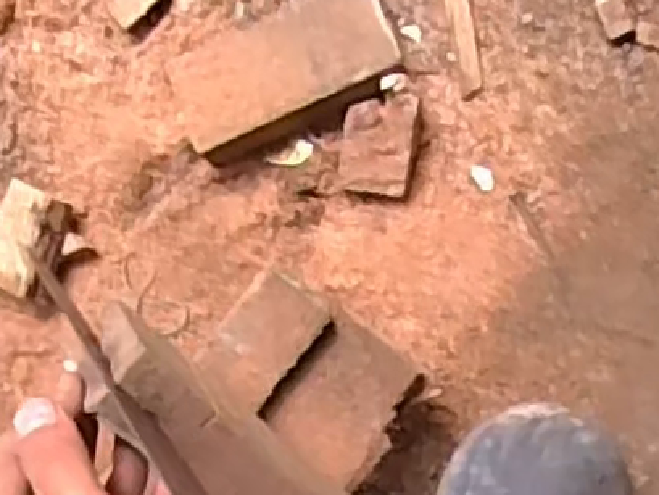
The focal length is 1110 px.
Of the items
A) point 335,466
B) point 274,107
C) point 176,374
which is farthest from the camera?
point 274,107

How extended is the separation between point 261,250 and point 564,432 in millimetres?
199

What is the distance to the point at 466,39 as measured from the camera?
60.7 centimetres

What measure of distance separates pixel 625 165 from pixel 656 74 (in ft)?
0.166

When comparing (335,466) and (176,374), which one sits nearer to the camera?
(176,374)

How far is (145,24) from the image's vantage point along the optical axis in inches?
24.20

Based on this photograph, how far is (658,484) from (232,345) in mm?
252

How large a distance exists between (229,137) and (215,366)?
139 millimetres

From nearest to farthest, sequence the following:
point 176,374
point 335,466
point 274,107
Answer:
point 176,374, point 335,466, point 274,107

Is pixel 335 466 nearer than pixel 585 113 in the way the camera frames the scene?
Yes

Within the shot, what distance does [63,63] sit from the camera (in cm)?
62.9

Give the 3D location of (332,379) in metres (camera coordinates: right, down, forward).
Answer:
(0.002, 0.063, 0.528)

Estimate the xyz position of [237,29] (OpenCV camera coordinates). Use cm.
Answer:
(-4.9, -11.6, 60.1)

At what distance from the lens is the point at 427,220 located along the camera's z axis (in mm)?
607

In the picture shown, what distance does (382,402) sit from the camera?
1.732ft

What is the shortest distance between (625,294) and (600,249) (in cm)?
2.8

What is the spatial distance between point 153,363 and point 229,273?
218mm

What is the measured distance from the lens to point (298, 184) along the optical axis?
24.35 inches

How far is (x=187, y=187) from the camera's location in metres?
0.631

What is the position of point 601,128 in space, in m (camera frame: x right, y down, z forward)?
(0.146, -0.064, 0.597)

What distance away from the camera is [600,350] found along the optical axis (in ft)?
1.964

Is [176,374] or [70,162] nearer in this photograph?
[176,374]

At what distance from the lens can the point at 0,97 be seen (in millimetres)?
623
